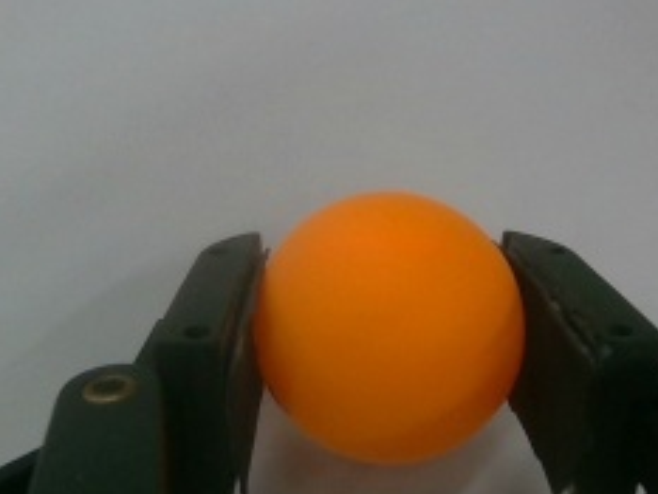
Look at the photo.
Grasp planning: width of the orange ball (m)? It measures about 0.033 m.
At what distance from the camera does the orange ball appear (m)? It's roughly 0.067 m from the lens.
